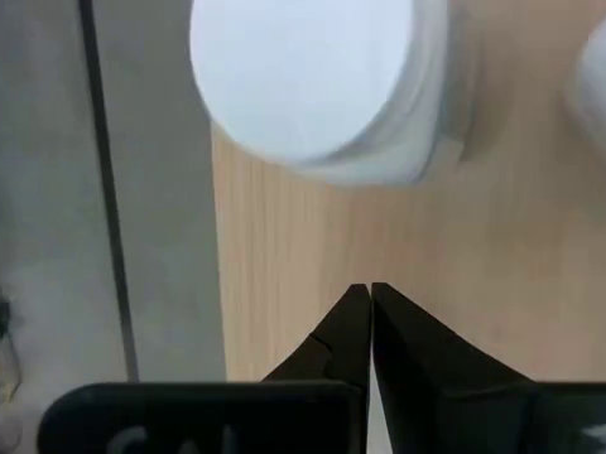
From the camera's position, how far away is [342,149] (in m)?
0.061

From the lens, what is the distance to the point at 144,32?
139.4 centimetres

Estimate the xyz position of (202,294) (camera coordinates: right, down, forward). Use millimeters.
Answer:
(-357, 243, 1491)

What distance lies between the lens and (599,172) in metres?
0.109

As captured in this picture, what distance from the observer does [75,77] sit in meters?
1.597

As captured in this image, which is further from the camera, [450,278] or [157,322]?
[157,322]

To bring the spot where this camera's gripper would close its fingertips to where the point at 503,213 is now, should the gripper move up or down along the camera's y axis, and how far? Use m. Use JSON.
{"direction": "up", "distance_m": 0.024}

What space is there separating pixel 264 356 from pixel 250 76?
0.141 m

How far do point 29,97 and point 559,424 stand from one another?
2127mm

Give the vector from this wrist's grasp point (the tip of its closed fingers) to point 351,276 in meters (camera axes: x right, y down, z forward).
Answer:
(0.001, -0.002, 0.043)

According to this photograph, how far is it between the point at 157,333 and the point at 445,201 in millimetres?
1709

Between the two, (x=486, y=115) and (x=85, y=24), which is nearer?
(x=486, y=115)

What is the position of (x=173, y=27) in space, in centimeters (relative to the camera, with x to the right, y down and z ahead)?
(-41.0, -63.7, 133.0)

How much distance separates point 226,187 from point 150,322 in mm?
1652

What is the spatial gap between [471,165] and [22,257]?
7.731ft

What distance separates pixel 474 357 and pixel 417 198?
0.256ft

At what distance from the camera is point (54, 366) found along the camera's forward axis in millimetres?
2085

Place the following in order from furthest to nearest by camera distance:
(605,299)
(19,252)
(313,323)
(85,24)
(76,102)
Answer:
1. (19,252)
2. (76,102)
3. (85,24)
4. (313,323)
5. (605,299)

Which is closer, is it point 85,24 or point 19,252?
point 85,24

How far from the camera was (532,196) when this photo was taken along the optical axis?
118 mm

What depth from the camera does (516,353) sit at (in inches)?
5.07

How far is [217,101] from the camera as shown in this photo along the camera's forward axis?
0.065 meters

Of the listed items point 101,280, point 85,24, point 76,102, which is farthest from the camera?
point 101,280

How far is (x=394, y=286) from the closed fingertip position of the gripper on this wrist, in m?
0.039

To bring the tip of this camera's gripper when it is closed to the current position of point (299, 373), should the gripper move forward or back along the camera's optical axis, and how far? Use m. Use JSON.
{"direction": "back", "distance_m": 0.048}

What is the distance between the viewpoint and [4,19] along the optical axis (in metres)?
1.721

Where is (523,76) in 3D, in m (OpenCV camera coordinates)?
(0.064, -0.044, 0.114)
